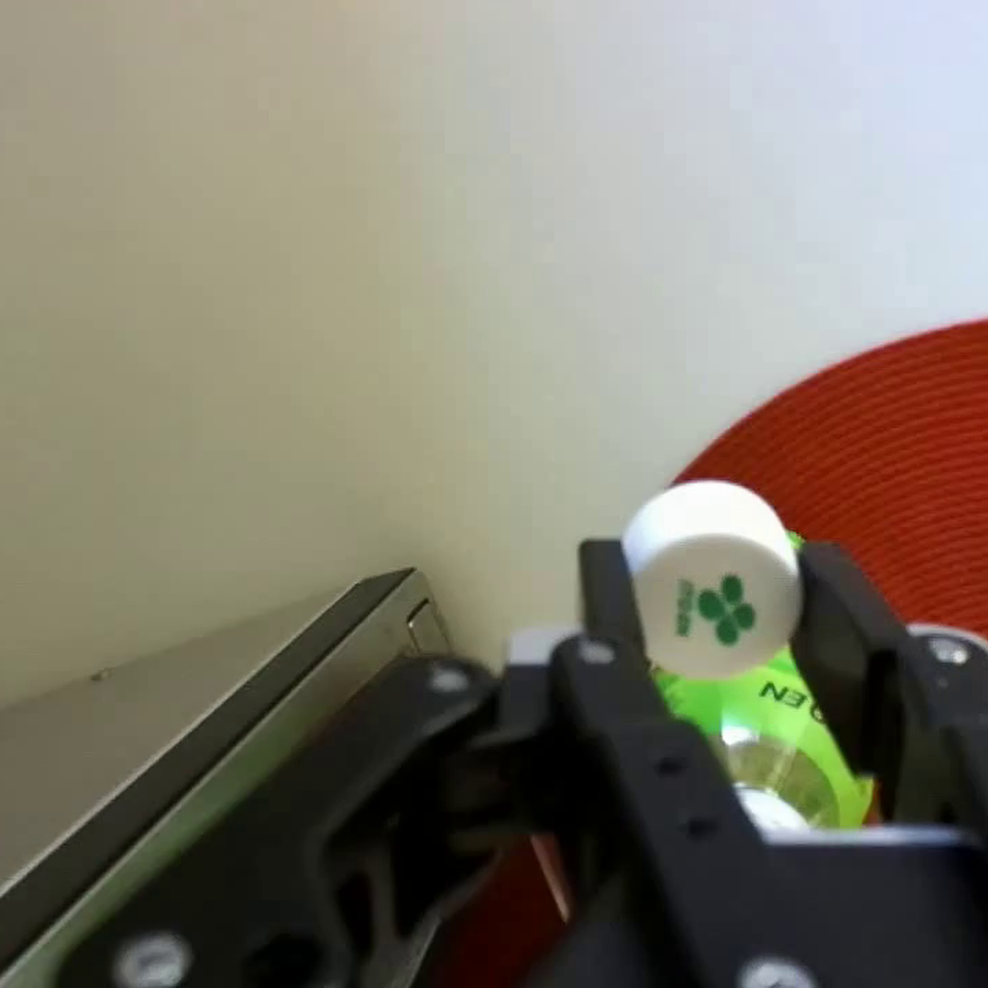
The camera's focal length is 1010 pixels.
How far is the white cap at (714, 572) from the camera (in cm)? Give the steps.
Actual size ≈ 3.3 cm
Opposite edges: (696, 482), (736, 677)
Size in the image = sqrt((736 - 696)^2 + (677 - 482)^2) = 199 px
Depth = focal length * actual size / size in the image = 1010 * 3.3 / 199 = 16.7 cm
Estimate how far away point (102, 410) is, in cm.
46.6
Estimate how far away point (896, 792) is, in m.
0.128
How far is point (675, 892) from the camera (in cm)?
7.8
